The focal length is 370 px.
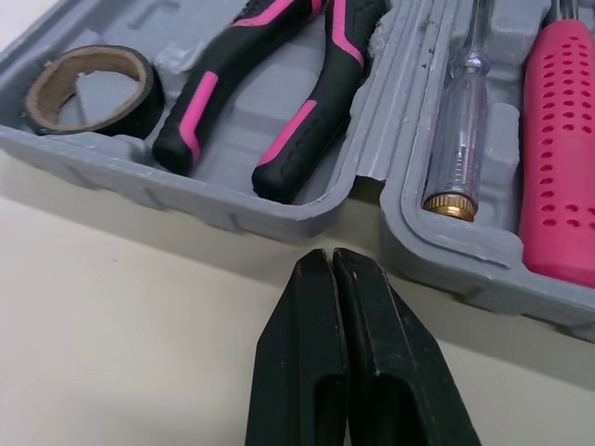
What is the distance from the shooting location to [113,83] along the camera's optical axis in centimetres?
12.3

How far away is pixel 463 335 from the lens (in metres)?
0.09

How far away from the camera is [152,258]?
0.10 metres

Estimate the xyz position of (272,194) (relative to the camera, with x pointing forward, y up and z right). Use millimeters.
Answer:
(95, 7, -7)

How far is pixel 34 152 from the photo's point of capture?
0.10 m

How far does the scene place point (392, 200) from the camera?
8.6 cm

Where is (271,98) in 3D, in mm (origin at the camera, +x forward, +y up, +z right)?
(122, 41, -9)

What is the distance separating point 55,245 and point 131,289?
0.03 m

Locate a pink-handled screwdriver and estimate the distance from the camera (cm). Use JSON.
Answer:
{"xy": [562, 158], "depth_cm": 9.6}

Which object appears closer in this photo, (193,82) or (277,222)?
(277,222)

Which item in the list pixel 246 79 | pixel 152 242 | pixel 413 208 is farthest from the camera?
pixel 246 79

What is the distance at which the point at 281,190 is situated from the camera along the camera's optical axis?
94mm

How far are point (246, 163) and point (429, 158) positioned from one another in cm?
5.3

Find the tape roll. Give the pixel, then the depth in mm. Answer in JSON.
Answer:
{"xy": [88, 88], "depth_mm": 122}

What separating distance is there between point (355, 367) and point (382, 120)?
0.07 metres

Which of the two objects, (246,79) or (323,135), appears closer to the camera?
(323,135)

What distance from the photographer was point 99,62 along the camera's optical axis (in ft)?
0.41

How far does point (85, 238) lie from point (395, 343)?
0.307 feet

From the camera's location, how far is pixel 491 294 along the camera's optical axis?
82mm
